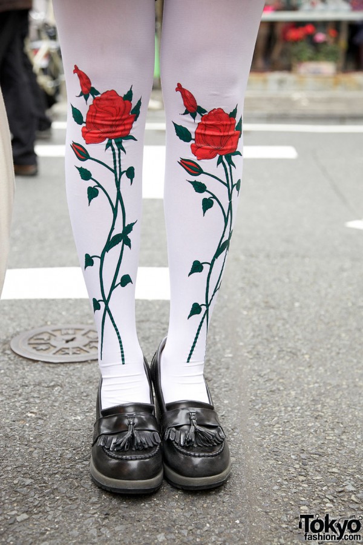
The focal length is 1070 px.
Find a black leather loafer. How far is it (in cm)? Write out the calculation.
Position in the image: (191, 439)
Edges: (156, 353), (210, 487)
Span in pixels = sqrt((210 - 156)^2 + (487 - 353)^2) = 144 px
Real span ≈ 19.3 cm
Distance from the camera = focal length * real span / span in pixels = 1070 * 19.3 / 144 = 143.4 cm
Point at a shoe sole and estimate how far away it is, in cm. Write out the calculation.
Position in the image: (125, 484)
Edges: (92, 479), (160, 487)
Span in pixels = sqrt((160 - 92)^2 + (487 - 479)^2) = 68 px
Real span ≈ 8.9 cm
Distance from the camera = focal length * real span / span in pixels = 1070 * 8.9 / 68 = 140.0 cm
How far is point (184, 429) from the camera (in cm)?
143.6
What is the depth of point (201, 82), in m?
1.39
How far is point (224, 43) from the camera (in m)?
1.37
